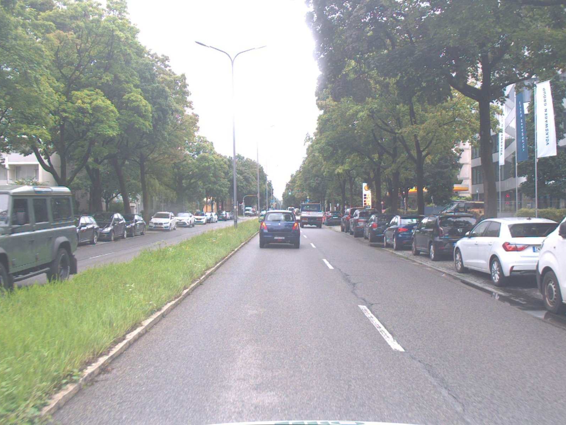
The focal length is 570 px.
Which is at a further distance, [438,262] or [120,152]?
[120,152]

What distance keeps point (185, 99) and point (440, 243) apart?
34902mm

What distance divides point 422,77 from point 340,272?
8.08 meters

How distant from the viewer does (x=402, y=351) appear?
20.7ft

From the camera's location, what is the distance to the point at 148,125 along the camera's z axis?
36816 mm

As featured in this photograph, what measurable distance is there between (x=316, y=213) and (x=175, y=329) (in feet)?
146

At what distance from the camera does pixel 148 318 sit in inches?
295

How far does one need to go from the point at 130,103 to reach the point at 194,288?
30304 millimetres

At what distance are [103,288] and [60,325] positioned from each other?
340 centimetres

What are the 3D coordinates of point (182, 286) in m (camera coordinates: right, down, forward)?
(-1.71, 1.20, 9.76)

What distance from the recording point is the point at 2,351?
4.69 m

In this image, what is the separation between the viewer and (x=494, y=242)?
500 inches

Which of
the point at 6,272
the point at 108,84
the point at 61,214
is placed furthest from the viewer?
the point at 108,84

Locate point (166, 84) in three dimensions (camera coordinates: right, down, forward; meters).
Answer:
(-9.54, -9.95, 46.89)

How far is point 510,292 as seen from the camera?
1183 cm

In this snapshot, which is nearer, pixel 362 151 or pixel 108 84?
pixel 108 84

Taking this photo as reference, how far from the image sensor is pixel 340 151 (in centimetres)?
4122

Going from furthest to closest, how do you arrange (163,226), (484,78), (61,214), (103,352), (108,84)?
1. (163,226)
2. (108,84)
3. (484,78)
4. (61,214)
5. (103,352)

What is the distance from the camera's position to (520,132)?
43399 mm

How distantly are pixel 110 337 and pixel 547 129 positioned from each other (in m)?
40.0

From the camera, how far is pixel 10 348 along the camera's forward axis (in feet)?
15.7

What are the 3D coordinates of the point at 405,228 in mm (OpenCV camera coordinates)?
(4961, 617, 22987)
